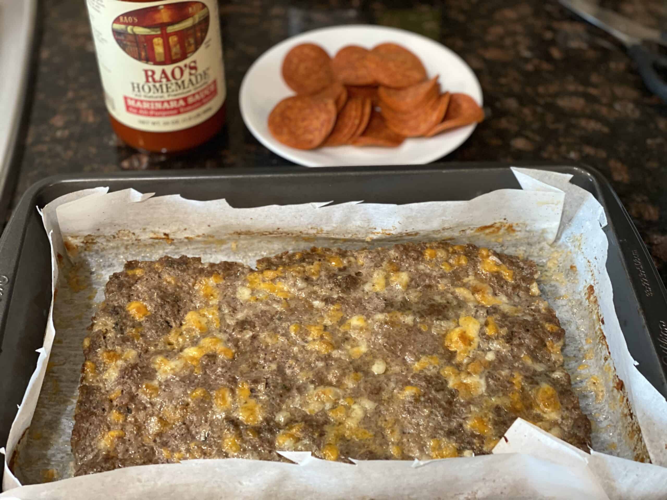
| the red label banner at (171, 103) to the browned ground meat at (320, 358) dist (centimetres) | 19.7 |
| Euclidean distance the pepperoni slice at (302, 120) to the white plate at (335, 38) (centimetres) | 11.2 |
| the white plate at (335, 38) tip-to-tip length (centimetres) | 17.8 |
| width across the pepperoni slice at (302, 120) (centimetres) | 4.7 |
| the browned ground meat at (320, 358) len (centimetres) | 26.9 |
